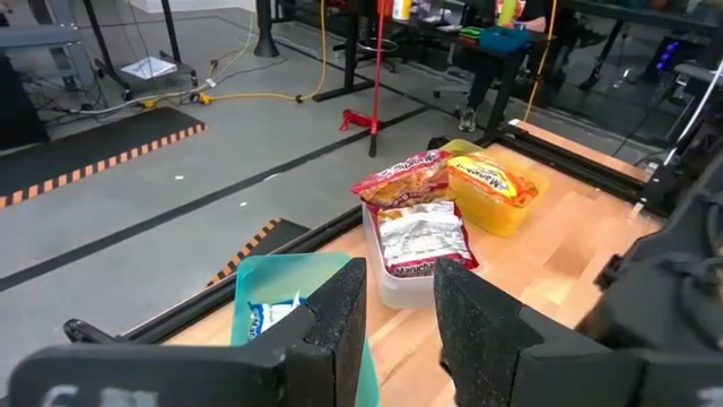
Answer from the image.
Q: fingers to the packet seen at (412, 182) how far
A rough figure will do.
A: 37cm
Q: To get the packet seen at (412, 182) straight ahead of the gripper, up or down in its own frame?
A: down
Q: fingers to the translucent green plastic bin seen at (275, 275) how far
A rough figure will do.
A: 35cm
